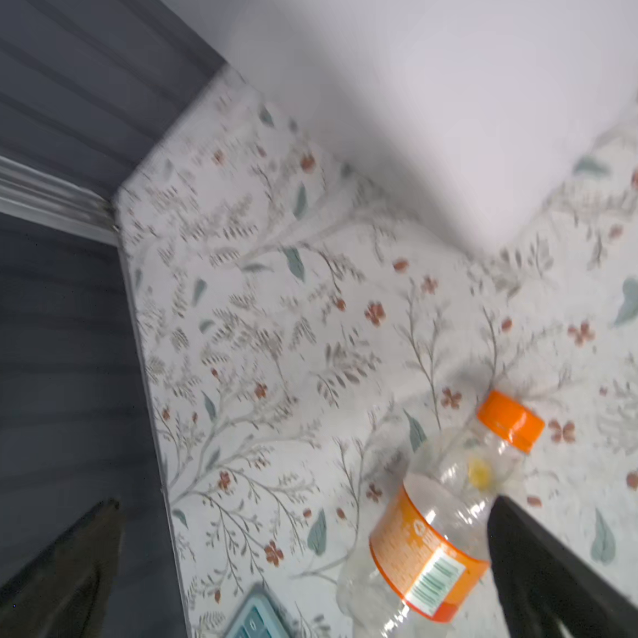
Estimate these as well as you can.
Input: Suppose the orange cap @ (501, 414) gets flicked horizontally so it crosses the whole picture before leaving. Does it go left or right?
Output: left
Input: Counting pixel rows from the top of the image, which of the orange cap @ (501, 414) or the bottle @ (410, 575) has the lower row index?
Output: the orange cap
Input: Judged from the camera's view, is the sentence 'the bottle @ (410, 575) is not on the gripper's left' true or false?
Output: true
